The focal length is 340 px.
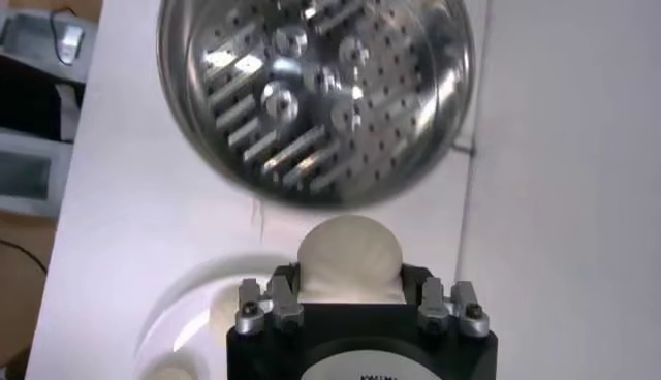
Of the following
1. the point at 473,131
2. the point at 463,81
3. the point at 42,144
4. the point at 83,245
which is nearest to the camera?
the point at 463,81

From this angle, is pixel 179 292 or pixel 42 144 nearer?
pixel 179 292

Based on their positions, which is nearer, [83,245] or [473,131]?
[83,245]

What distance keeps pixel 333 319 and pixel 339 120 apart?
271 mm

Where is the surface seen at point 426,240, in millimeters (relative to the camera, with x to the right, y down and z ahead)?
(148, 79, 547)

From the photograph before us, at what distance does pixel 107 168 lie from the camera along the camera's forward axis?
481 millimetres

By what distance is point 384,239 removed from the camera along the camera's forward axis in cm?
23.3

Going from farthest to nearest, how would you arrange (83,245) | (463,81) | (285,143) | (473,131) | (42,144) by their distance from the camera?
(42,144), (473,131), (83,245), (285,143), (463,81)

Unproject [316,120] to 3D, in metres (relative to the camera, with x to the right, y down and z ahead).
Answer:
(-0.020, -0.080, 0.379)

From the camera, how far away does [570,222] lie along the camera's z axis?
58.4 centimetres

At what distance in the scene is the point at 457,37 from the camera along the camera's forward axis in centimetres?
34.3

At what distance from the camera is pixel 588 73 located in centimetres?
60.4

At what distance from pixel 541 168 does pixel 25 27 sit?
4.480 feet

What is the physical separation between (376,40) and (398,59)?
0.109 feet

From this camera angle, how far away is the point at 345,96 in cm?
38.5

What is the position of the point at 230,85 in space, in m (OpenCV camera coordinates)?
(-0.113, -0.116, 0.369)

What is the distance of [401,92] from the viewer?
1.297 ft

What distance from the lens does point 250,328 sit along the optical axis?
14.2 centimetres

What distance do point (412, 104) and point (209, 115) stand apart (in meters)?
0.23

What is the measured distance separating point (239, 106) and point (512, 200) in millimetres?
466

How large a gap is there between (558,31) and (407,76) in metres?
0.40

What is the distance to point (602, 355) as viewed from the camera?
1.900 feet

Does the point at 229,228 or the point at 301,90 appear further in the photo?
the point at 229,228
